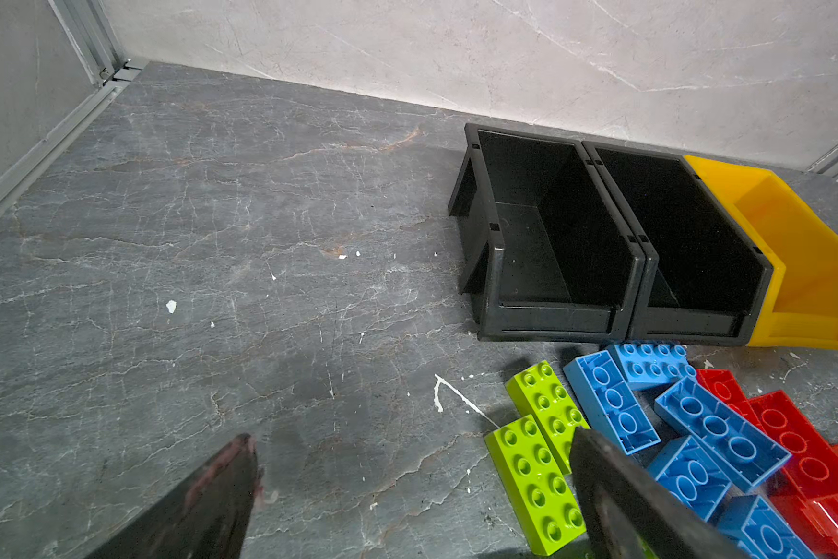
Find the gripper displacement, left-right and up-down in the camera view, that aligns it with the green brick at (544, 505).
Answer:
Right by 3.0 inches, down by 4.4 inches.
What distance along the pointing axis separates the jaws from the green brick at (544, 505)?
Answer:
About 2.0 inches.
